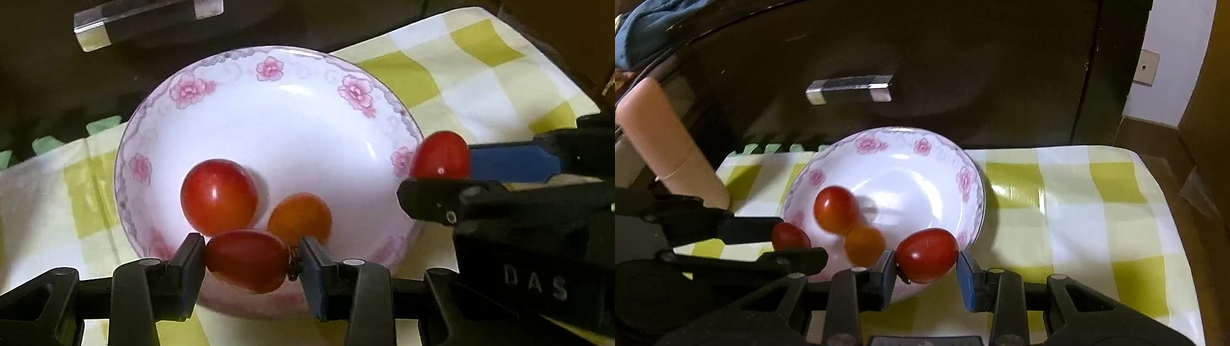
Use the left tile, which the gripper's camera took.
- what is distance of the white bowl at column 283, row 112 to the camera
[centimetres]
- 27.6 cm
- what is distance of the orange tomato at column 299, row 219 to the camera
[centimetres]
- 20.4 cm
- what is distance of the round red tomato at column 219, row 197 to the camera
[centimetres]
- 20.3 cm
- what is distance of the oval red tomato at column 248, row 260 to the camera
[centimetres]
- 14.3 cm
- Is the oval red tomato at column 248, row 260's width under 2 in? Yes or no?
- yes
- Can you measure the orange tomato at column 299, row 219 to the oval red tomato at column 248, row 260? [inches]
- 2.6 in
